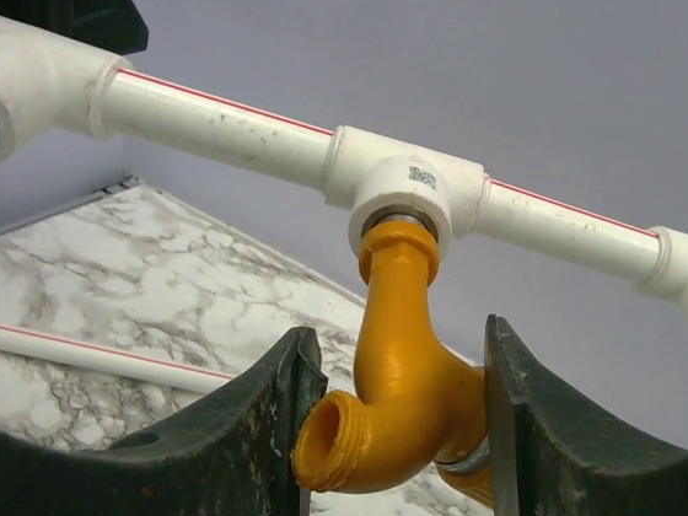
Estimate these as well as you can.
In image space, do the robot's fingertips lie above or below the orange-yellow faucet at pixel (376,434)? above
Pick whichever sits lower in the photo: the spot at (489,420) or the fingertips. the spot at (489,420)
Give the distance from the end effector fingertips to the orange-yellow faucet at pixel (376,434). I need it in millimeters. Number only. 42
